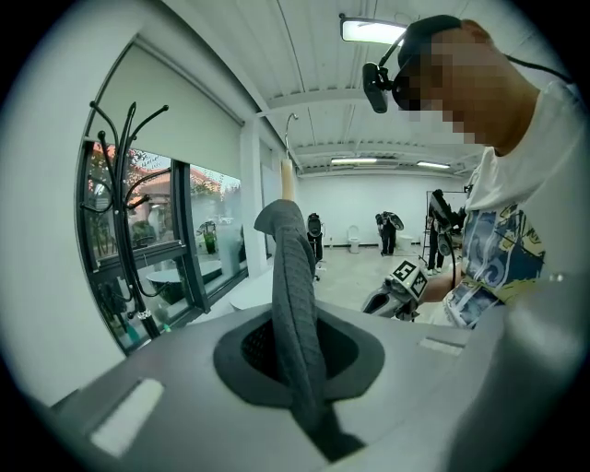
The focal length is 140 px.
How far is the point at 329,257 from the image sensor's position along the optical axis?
3.56m

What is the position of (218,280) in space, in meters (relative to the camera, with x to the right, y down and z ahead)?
(-0.880, 0.550, 1.467)

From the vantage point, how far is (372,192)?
12.717 feet

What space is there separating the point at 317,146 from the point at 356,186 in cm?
183.4

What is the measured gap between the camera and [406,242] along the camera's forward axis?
3.45 meters

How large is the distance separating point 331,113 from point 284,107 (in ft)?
2.80

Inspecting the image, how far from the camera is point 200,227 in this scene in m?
1.17

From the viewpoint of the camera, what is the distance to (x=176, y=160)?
810mm

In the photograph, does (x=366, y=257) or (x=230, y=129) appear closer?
(x=230, y=129)

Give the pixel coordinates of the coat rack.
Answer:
[121,222]

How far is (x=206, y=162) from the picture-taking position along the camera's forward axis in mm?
1047

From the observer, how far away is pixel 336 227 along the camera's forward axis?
426.4 cm

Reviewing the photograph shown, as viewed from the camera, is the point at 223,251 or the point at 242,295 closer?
the point at 242,295

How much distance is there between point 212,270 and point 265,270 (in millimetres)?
677

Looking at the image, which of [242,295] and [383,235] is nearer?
[242,295]

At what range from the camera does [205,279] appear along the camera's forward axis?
4.140 ft

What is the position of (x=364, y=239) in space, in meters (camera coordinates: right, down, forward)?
(2.234, 0.172, 4.137)

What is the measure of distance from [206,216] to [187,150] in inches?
24.43
